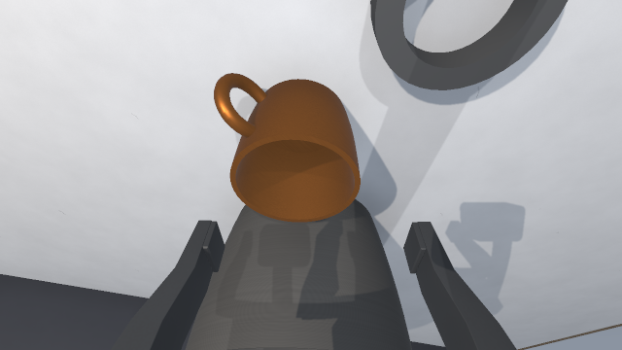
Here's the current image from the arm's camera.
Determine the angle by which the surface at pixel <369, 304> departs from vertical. approx. 4 degrees
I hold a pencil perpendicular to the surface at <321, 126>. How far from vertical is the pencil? approx. 89 degrees
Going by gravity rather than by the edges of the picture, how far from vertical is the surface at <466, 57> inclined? approx. 0 degrees
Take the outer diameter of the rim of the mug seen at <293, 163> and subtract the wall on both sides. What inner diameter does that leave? approx. 0.08 meters
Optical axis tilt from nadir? approx. 47 degrees
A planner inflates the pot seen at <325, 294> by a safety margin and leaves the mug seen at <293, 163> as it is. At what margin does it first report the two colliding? approx. 0.03 meters
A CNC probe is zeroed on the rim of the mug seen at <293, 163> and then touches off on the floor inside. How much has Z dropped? approx. 0.08 meters
